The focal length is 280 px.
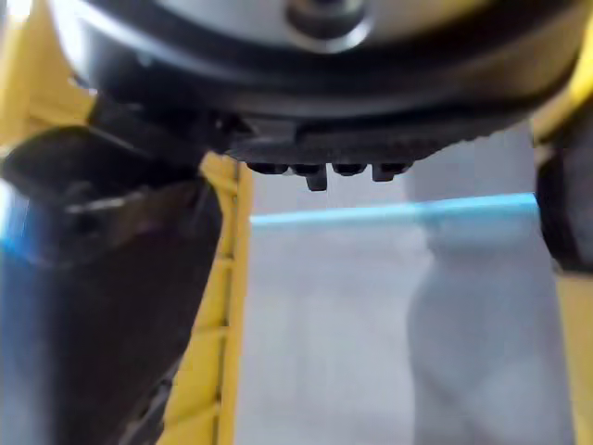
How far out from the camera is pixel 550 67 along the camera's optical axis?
50 millimetres

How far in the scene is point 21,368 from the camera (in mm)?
40

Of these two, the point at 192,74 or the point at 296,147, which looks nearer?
the point at 192,74

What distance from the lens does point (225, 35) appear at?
4.3cm

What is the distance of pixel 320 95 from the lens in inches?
1.97

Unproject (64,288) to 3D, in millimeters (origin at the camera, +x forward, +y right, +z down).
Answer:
(39, -34, 8)

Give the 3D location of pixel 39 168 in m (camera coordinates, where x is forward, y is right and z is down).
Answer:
(0.037, -0.035, -0.008)

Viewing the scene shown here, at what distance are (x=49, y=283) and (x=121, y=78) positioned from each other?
1.37 inches

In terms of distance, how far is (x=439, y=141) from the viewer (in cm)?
6.3

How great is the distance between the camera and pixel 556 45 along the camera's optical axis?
0.05m

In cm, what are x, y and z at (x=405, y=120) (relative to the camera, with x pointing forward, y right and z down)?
(5.6, 2.1, -2.2)

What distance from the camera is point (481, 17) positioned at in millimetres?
42

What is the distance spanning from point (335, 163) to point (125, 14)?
0.172ft

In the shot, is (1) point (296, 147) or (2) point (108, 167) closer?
(2) point (108, 167)

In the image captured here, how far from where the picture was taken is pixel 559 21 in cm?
4.3

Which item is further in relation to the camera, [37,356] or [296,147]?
[296,147]

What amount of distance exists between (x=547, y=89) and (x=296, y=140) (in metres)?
0.05

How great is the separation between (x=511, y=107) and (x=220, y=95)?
2.20 inches

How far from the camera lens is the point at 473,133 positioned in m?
0.06

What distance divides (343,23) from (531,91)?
39 mm
